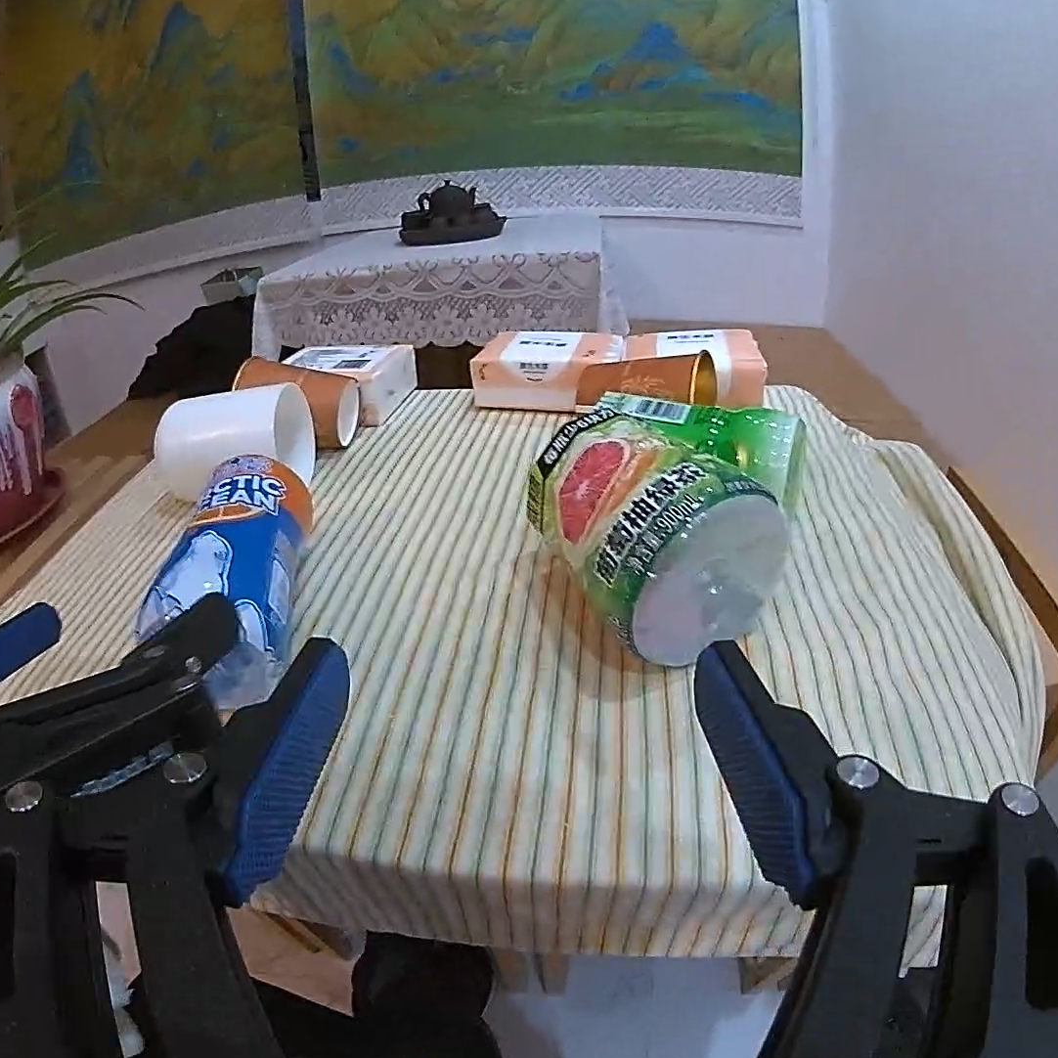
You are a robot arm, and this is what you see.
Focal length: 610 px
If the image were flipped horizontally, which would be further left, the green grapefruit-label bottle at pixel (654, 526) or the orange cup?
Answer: the green grapefruit-label bottle
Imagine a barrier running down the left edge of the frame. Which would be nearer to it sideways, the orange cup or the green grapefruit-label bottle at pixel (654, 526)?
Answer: the orange cup
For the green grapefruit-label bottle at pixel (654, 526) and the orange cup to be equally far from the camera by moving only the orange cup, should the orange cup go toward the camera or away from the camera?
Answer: toward the camera
